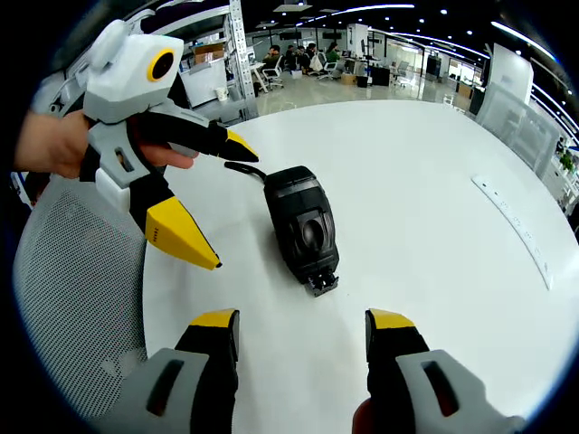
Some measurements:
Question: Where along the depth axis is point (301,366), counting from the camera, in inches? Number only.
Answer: 5.1

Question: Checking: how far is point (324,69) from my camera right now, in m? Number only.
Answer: 3.753

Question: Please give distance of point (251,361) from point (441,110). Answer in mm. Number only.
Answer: 936

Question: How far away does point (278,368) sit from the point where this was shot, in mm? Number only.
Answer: 129

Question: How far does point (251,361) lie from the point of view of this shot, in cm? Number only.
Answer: 13.4

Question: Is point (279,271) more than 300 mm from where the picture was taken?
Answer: no

